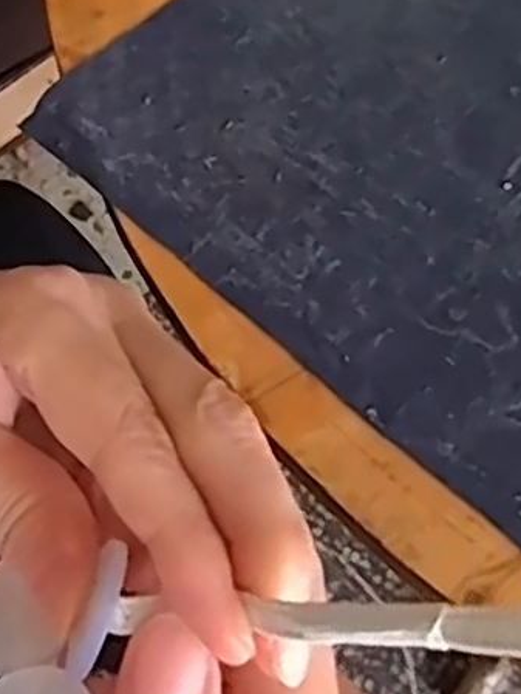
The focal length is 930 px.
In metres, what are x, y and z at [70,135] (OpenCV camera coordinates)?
(-0.091, -0.101, 0.429)

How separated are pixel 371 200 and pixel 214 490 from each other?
0.895 feet

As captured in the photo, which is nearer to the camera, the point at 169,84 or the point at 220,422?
the point at 220,422

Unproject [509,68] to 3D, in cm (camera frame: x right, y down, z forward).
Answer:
(12.5, -13.9, 45.4)

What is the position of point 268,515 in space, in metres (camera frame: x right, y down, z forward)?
(0.001, 0.029, 0.171)

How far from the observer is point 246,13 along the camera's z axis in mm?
455

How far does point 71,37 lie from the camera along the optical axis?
0.445 m

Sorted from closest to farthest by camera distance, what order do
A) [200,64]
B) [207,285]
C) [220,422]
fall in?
[220,422] → [207,285] → [200,64]

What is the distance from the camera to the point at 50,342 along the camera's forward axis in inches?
7.20

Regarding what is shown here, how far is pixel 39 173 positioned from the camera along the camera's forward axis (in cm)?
119.3

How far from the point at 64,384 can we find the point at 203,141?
27.2cm

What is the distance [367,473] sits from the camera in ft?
1.235

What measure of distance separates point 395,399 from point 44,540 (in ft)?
0.717

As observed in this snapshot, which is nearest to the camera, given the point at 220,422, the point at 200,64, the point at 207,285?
the point at 220,422

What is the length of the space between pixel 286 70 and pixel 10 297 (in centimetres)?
29.6

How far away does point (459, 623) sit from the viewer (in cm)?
14.4

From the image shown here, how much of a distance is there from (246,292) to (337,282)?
0.132 feet

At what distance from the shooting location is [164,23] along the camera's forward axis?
45.3cm

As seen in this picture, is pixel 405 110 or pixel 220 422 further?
pixel 405 110

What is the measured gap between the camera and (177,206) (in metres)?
0.418

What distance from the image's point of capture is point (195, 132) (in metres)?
0.431

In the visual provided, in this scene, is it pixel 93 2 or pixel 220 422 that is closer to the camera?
pixel 220 422

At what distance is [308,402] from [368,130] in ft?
0.453
